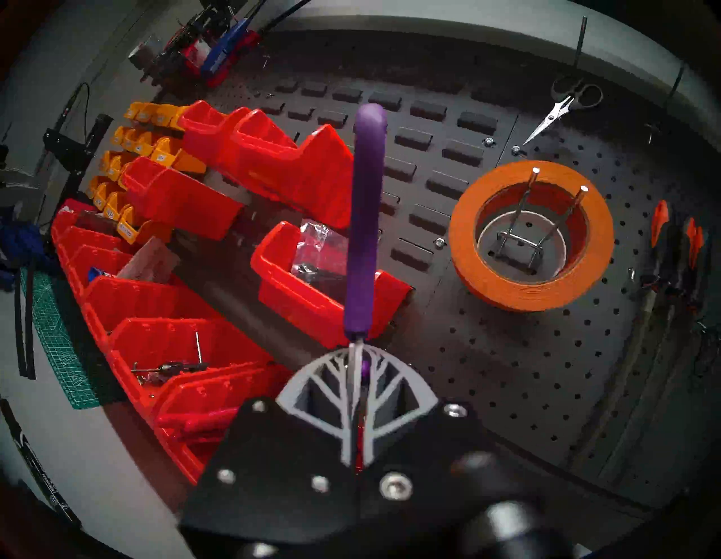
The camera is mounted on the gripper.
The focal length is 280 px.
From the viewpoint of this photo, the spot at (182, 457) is 19.2 cm away.
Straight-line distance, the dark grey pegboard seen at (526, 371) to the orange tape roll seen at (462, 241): 18.3 cm.
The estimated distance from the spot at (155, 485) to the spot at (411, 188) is 47.2 cm.
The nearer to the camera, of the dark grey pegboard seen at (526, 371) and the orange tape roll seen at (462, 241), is the orange tape roll.
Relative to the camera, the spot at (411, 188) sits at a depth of 36.3 cm.
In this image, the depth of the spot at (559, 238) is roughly 23.3 cm.
